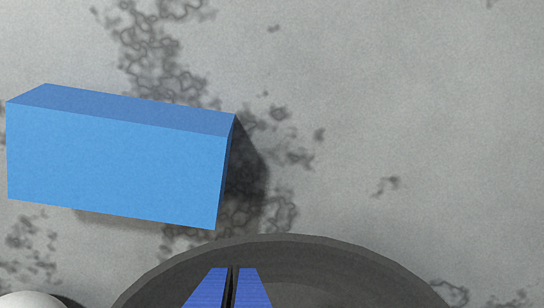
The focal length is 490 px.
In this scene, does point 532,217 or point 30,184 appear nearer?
point 30,184

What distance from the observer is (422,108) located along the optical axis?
16.9 cm

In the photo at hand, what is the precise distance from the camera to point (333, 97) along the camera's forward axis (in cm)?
16.8

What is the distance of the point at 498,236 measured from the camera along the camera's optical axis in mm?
185

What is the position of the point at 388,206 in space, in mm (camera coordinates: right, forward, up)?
(43, 182, -19)

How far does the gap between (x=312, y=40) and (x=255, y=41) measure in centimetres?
1.9

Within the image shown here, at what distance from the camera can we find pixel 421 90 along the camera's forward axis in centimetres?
16.6

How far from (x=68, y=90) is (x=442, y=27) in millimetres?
125

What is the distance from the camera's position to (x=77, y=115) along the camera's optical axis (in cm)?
14.4

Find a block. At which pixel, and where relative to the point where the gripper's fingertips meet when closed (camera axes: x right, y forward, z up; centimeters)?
(117, 154), offset (-3.8, 3.1, 3.1)

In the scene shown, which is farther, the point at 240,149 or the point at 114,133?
the point at 240,149

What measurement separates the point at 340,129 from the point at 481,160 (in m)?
0.052

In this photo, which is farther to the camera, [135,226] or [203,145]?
[135,226]

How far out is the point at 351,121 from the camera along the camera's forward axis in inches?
6.71

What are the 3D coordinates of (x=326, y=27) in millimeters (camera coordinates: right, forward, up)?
(18, 160, 41)

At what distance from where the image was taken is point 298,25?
0.523 ft

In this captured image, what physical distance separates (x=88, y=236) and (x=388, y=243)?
0.115 metres

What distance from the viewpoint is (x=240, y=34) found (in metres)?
0.161
